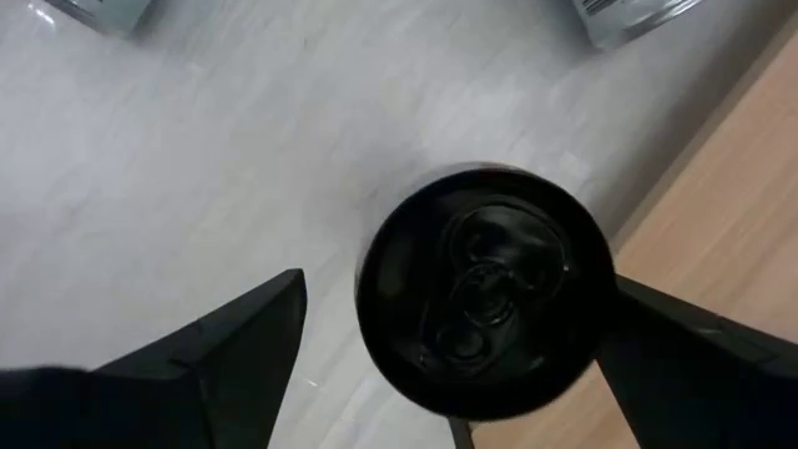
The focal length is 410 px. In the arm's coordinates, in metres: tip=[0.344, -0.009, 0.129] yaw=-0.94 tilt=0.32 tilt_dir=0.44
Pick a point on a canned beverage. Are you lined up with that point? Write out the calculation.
Canned beverage: pixel (486, 294)
Where the gripper would land: (437, 292)
Gap right in the image ≈ 0.007 m
Gap up in the image ≈ 0.005 m
Image right, in the arm's axes = (cos(yaw), sin(yaw)) = (cos(-0.94), sin(-0.94)) = (0.590, -0.808)
Image up, in the arm's axes = (-sin(yaw), cos(yaw)) = (0.808, 0.590)
Move = gap right * image right + gap up * image up = 0.007 * (0.590, -0.808) + 0.005 * (0.808, 0.590) = (0.008, -0.003) m
Goal = tip + move = (0.344, -0.009) + (0.008, -0.003) = (0.352, -0.012) m
Length of the move = sqrt(0.008^2 + (-0.003)^2) = 0.009 m
Lined up (within 0.02 m)? 0.009 < 0.02, so yes
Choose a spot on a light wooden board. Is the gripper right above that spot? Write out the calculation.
Light wooden board: pixel (711, 235)
Where the gripper would land: (437, 292)
Gap right in the image ≈ 0.153 m
Gap up in the image ≈ 0.008 m
Image right, in the arm's axes = (cos(yaw), sin(yaw)) = (cos(-0.94), sin(-0.94)) = (0.590, -0.808)
Image up, in the arm's axes = (-sin(yaw), cos(yaw)) = (0.808, 0.590)
Move = gap right * image right + gap up * image up = 0.153 * (0.590, -0.808) + 0.008 * (0.808, 0.590) = (0.097, -0.119) m
Goal = tip + move = (0.344, -0.009) + (0.097, -0.119) = (0.441, -0.128) m
Length of the move = sqrt(0.097^2 + (-0.119)^2) = 0.154 m
Lined up (within 0.02 m)? 0.154 >= 0.02, so no
